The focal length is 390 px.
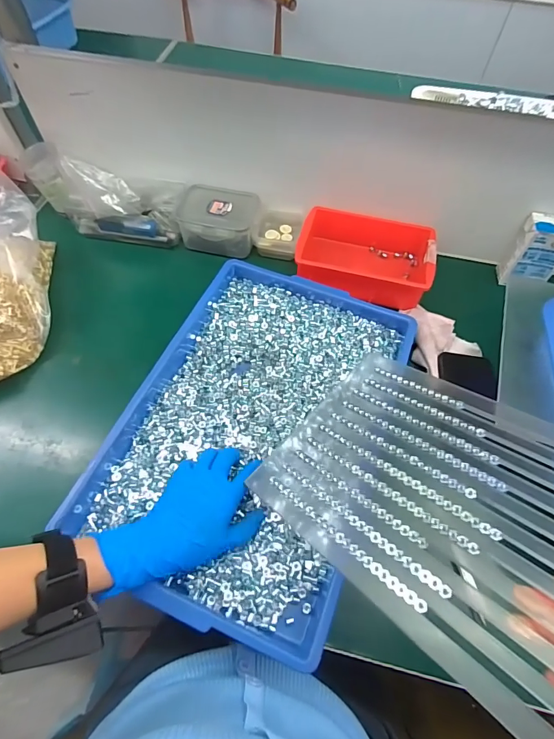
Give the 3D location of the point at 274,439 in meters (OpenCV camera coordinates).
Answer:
(-0.003, 0.084, 0.472)

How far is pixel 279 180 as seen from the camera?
914mm

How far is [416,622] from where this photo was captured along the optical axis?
0.909 feet

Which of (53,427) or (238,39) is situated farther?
(238,39)

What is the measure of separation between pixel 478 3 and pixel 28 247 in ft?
6.17

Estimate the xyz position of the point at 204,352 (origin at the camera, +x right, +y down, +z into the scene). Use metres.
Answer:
(-0.099, -0.024, 0.538)

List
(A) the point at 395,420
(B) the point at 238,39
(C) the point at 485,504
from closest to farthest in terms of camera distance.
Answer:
(C) the point at 485,504 → (A) the point at 395,420 → (B) the point at 238,39

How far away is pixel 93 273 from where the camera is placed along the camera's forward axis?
764 millimetres

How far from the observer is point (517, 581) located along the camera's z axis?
0.28 meters

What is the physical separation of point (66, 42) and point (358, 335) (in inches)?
42.63

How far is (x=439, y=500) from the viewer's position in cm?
32.6

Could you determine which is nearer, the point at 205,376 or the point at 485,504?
the point at 485,504

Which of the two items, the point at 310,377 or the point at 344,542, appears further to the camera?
the point at 310,377

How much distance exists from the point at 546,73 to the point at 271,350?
1781 mm

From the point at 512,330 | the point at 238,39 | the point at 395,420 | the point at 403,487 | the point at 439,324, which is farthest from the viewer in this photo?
the point at 238,39

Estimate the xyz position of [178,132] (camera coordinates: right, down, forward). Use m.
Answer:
(-0.201, -0.483, 0.802)

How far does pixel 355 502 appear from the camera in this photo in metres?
0.35

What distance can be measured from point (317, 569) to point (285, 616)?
0.176 feet

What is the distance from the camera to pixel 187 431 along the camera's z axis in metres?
0.48

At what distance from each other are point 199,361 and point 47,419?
0.21 meters

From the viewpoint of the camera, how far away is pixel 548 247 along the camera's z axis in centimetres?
56.5

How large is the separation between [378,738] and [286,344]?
49.4cm

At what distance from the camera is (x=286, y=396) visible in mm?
505
